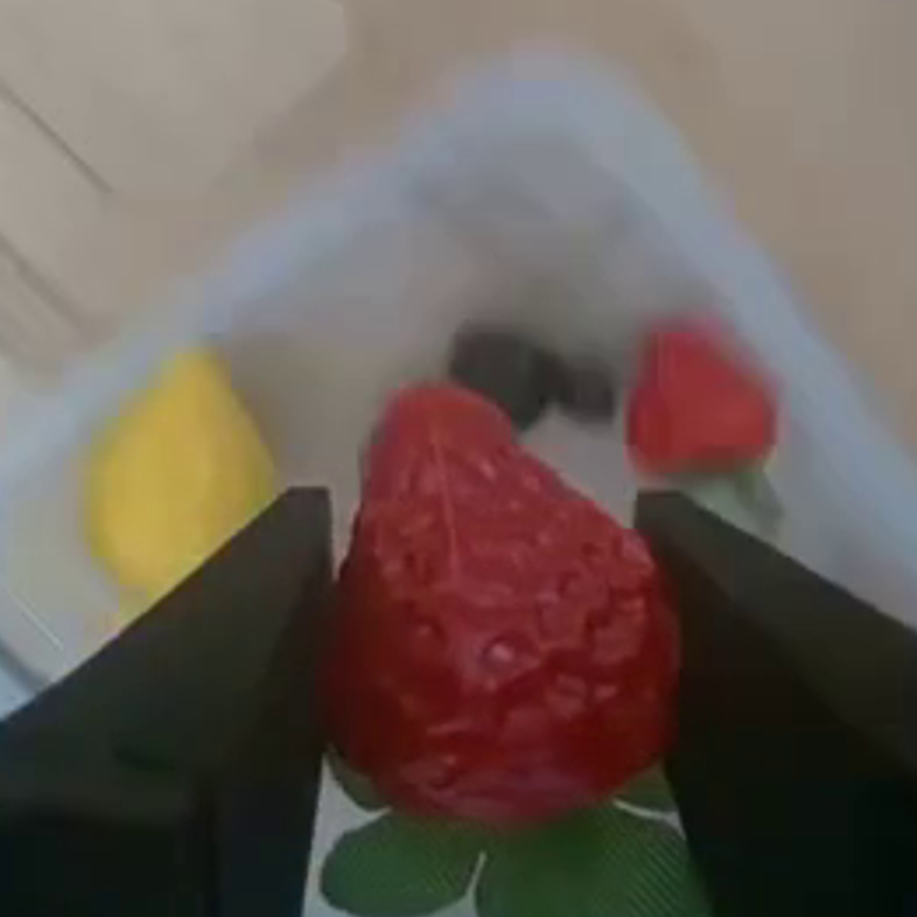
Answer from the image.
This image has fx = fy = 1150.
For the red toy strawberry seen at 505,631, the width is 1 inch.
